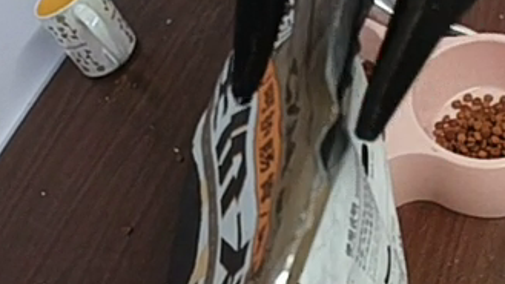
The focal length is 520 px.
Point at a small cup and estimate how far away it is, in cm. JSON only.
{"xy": [75, 9], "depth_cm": 57.2}
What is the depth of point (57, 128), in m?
0.638
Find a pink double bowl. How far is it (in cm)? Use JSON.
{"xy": [478, 63], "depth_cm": 42.1}
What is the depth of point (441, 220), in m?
0.384
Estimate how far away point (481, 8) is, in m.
0.497
